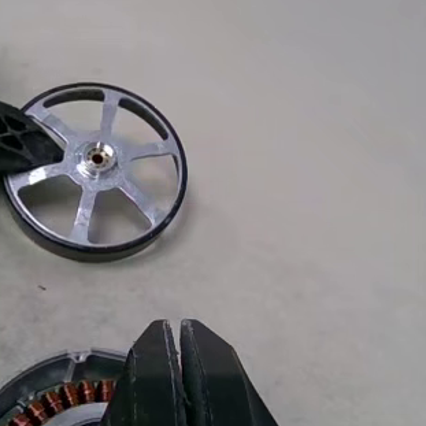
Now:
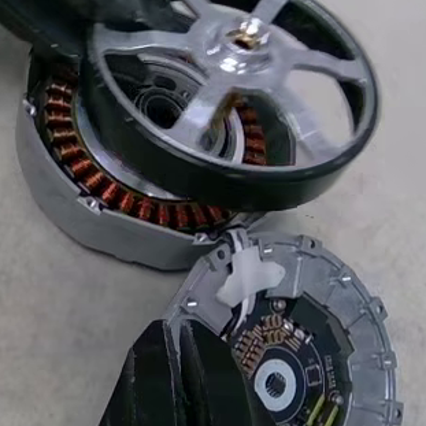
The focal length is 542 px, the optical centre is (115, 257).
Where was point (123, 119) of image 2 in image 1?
moved
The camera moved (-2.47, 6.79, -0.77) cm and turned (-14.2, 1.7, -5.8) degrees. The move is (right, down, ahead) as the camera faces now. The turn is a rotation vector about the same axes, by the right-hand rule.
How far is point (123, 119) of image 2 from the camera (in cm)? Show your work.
Same point in image 1: it moved, so can't triangulate
Depth ~ 13.1 cm
